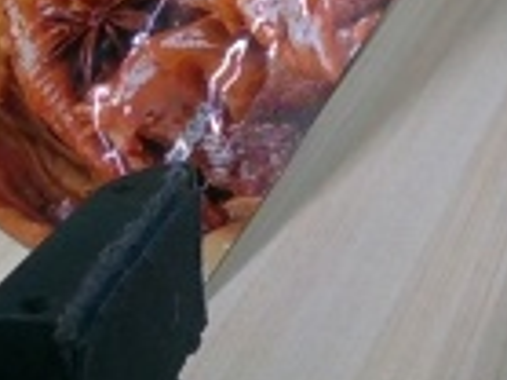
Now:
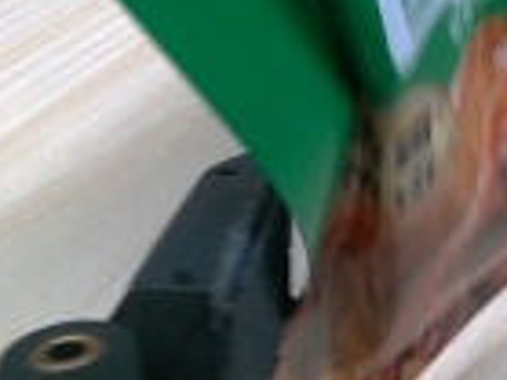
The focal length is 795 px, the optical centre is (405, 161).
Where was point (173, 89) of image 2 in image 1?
out of view
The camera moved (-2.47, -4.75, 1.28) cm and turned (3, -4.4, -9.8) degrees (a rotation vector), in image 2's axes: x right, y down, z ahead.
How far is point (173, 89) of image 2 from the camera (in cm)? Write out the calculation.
Match in image 1: out of view, so can't triangulate
Estimated depth ≈ 23.9 cm
